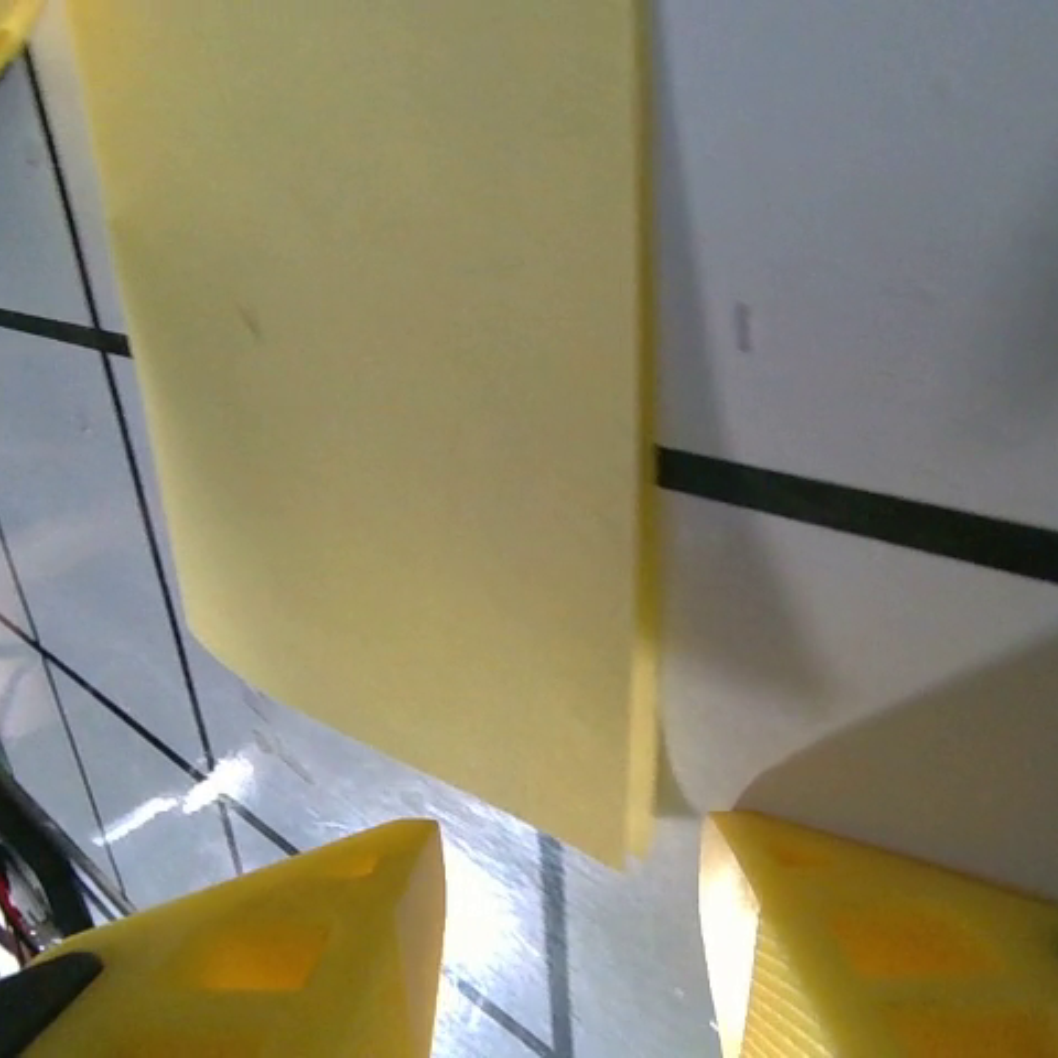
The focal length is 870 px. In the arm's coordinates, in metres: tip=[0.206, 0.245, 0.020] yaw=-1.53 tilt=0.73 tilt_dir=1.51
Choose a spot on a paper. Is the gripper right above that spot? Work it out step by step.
Paper: pixel (375, 375)
Spot straight below the gripper: (629, 810)
Error right in the image ≈ -0.036 m
Error up in the image ≈ 0.047 m
Image right, in the arm's axes = (cos(yaw), sin(yaw)) = (cos(-1.53), sin(-1.53)) = (0.041, -0.999)
Image up, in the arm's axes = (-sin(yaw), cos(yaw)) = (0.999, 0.041)
Move = error right × image right + error up × image up = -0.036 × (0.041, -0.999) + 0.047 × (0.999, 0.041) = (0.045, 0.038) m
New position = tip + move = (0.206, 0.245) + (0.045, 0.038) = (0.251, 0.283) m
Distance to move = √(0.045² + 0.038²) = 0.059 m
Lined up (within 0.02 m)? 0.059 ≥ 0.02, so no
